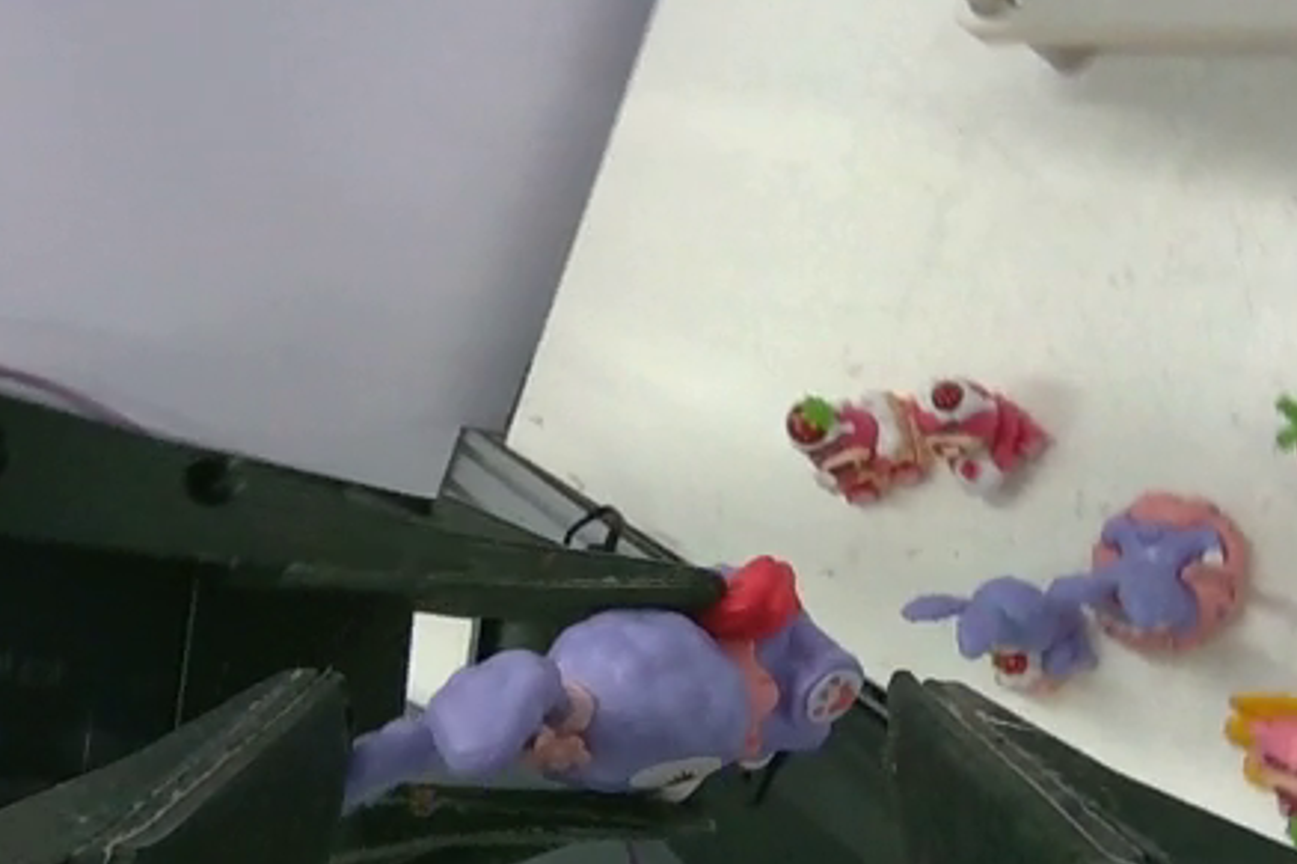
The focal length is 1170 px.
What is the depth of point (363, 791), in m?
0.157
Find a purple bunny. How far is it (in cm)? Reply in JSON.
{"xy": [642, 699], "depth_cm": 16.9}
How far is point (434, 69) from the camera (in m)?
0.764
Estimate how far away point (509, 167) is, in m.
0.818
